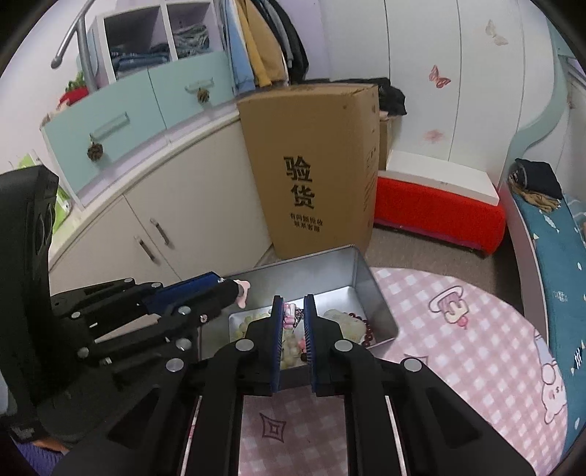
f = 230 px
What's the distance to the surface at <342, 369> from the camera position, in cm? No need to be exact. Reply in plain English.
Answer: The surface at <342, 369> sits about 7 cm away.
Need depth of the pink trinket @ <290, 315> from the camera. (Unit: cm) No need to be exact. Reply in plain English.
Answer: Close to 23 cm.
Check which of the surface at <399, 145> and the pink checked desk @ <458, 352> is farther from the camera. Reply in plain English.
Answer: The farther one is the surface at <399, 145>.
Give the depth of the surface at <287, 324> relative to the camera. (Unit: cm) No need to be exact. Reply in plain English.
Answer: 22 cm or so.
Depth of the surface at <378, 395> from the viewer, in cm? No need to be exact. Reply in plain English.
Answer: That's 5 cm.
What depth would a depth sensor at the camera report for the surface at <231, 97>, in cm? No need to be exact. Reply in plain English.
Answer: Its depth is about 78 cm.
